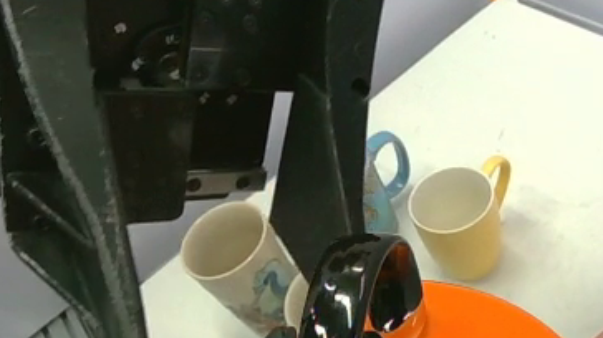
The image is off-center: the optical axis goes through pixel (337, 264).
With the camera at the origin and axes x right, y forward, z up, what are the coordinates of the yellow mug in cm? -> 11.5, 65.6, 5.7
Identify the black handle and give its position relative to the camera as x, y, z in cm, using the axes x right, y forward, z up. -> 0.6, 13.6, -0.2
